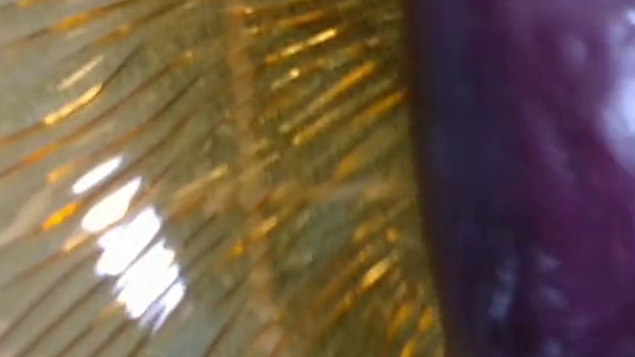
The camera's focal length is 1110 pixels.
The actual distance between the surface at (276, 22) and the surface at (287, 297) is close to 43 millimeters.
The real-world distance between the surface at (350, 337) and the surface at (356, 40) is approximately 47 millimeters.
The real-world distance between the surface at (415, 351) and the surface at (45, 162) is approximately 64 millimeters.
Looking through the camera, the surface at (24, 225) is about 181 millimeters away.
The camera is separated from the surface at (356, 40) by 167 millimeters.
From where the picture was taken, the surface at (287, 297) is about 178 millimeters away.
